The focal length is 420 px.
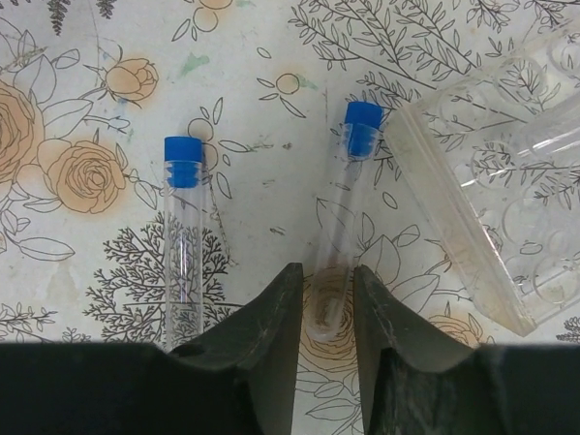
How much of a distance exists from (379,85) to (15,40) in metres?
0.136

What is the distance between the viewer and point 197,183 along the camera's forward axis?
15.2cm

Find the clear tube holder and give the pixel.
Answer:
(546,209)

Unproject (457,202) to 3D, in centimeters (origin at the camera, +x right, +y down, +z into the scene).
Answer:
(6.2, -0.5, 15.0)

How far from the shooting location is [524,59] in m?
0.149

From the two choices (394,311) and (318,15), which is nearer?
(394,311)

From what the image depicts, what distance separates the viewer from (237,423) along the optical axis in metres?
0.056

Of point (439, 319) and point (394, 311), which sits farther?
point (439, 319)

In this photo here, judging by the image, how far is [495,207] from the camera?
0.487ft

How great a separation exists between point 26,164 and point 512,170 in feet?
0.592

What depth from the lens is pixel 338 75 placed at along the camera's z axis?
0.509 feet

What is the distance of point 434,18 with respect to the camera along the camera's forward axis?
0.501 feet

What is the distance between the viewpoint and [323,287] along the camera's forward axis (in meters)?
0.153

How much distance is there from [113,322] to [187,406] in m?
0.132

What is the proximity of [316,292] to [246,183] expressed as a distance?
0.047 metres

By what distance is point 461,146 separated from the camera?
0.150 metres

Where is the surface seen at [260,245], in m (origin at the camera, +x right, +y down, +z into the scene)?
(-0.010, 0.010, 0.156)
